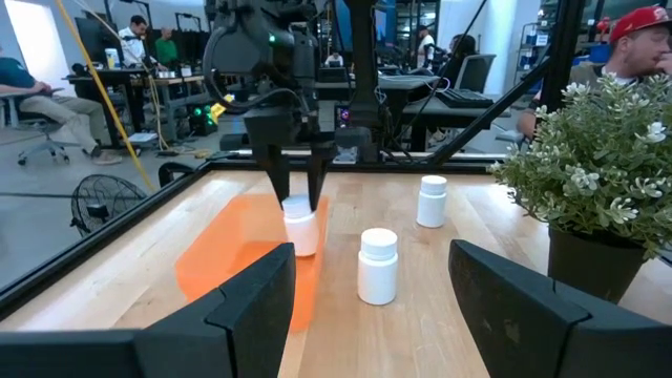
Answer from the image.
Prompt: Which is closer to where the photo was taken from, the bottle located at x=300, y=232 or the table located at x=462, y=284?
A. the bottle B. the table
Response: B.

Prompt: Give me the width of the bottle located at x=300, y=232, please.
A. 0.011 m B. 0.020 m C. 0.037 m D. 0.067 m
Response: C.

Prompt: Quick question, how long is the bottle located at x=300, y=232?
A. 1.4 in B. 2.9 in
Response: B.

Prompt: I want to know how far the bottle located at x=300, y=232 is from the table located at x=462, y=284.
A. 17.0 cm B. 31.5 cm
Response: B.

